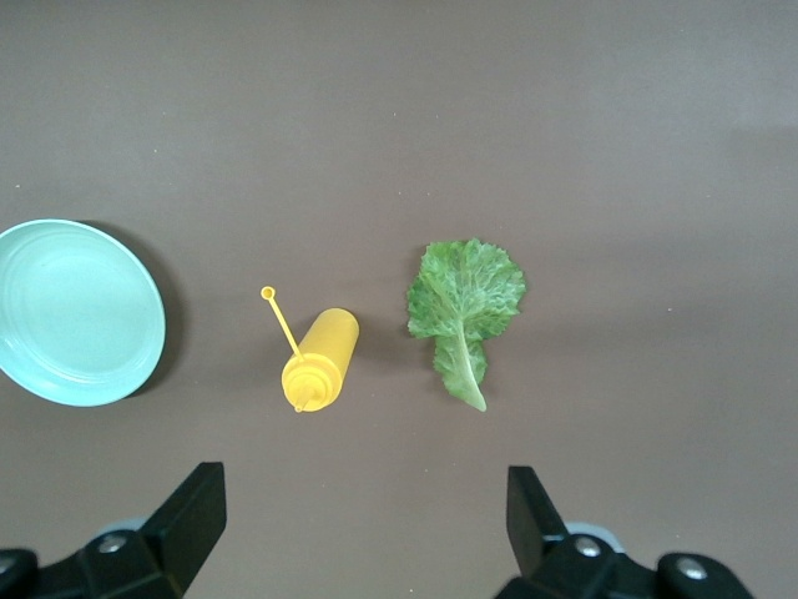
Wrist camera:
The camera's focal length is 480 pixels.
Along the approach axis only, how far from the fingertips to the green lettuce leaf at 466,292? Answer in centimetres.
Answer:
Roughly 32.4 centimetres
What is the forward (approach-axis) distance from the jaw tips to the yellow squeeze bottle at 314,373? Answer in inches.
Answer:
Roughly 7.9 inches
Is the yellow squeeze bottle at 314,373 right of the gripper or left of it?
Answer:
Left
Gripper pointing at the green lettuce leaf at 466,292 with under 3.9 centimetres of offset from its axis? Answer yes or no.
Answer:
No
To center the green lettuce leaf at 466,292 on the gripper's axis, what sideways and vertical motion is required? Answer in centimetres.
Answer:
Right: 7.9 centimetres, up: 3.1 centimetres
